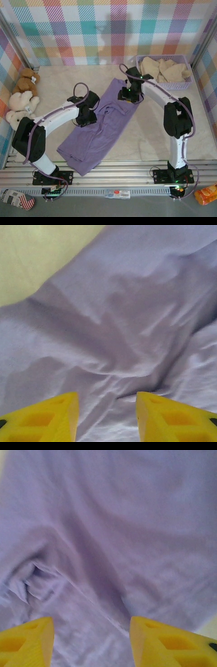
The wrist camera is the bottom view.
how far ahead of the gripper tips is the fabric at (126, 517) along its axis About 8.6 centimetres
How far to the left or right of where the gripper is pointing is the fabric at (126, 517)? Right 3.1 centimetres
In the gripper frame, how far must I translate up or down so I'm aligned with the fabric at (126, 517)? Up 3.6 centimetres
